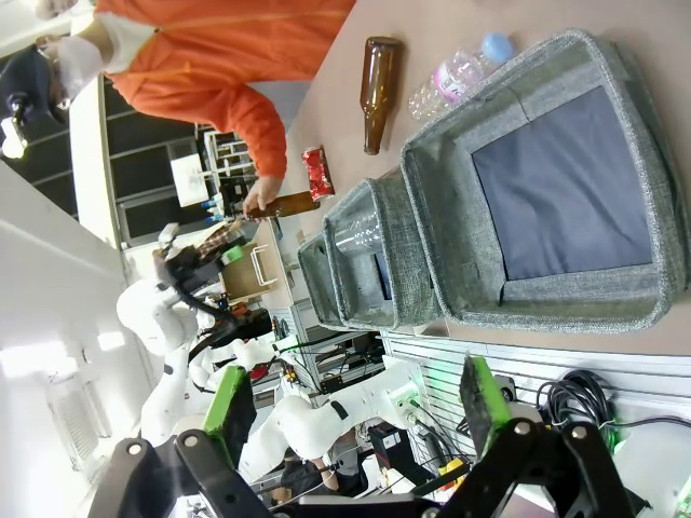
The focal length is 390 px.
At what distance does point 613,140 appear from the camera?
270 millimetres

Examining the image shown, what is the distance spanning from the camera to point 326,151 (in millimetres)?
890

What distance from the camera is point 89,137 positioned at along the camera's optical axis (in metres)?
4.925

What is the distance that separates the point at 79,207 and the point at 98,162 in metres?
0.749

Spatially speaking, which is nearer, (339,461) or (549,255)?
(549,255)

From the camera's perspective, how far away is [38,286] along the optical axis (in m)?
2.333

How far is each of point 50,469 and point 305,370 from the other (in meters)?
1.810

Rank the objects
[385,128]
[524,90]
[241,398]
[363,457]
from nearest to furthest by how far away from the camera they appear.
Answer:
[241,398] → [524,90] → [385,128] → [363,457]

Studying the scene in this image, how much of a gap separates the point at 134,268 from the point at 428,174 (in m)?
5.995

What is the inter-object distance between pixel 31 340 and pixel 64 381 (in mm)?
466

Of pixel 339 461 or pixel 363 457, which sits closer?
pixel 339 461

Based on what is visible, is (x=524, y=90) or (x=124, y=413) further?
(x=124, y=413)

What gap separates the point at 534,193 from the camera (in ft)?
1.227

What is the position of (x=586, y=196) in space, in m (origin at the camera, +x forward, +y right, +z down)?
(0.316, 0.225, -0.066)

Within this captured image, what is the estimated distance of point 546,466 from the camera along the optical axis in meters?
0.089

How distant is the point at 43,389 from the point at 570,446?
289.8 centimetres

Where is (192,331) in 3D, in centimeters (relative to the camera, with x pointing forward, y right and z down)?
(84.9, -35.3, 14.9)

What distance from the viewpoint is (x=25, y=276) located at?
214.8 cm

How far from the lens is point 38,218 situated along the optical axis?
255.2 cm

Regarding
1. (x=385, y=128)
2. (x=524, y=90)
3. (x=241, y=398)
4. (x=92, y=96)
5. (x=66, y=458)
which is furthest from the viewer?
(x=92, y=96)

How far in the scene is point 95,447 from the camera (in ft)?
7.791

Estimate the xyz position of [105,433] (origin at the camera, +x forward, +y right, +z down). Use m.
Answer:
(2.624, -2.003, 1.382)

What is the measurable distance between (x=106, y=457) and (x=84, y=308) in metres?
1.509
